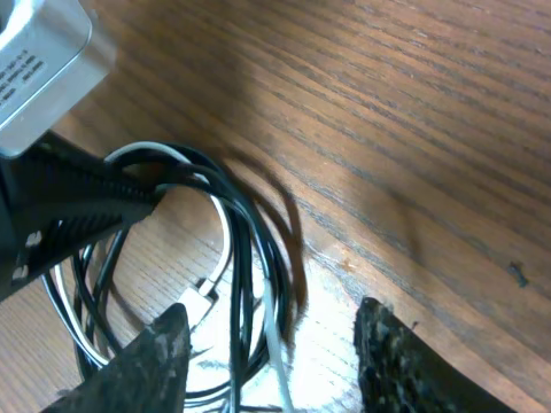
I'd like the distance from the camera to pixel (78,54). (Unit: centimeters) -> Maybe 8.8 cm.
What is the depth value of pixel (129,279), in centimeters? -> Somewhere near 19.7 cm.
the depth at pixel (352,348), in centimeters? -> I'd estimate 15.8 cm.
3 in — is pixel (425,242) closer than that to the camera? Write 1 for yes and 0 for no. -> 0
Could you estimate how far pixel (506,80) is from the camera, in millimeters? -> The camera is 142 mm from pixel (506,80).
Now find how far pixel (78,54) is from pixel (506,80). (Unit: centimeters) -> About 14.6 cm, straight-line.
